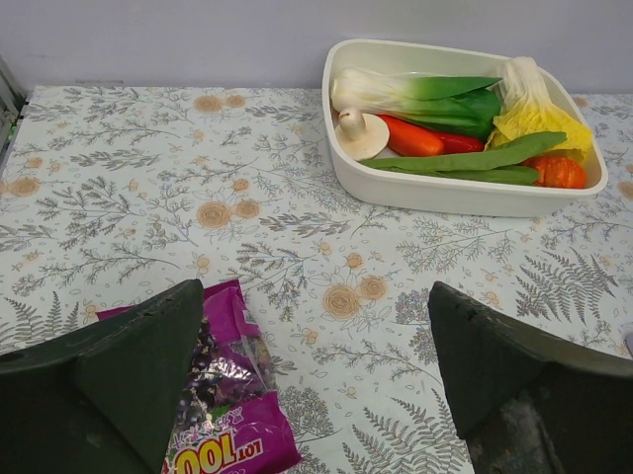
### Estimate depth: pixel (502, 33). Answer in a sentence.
It's 58.7 centimetres away.

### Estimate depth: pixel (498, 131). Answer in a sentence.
It's 50.6 centimetres away.

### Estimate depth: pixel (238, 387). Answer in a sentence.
It's 28.8 centimetres away.

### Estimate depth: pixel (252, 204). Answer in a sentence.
It's 47.6 centimetres away.

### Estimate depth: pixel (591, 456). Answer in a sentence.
It's 6.4 centimetres away.

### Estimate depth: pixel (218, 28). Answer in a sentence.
It's 51.8 centimetres away.

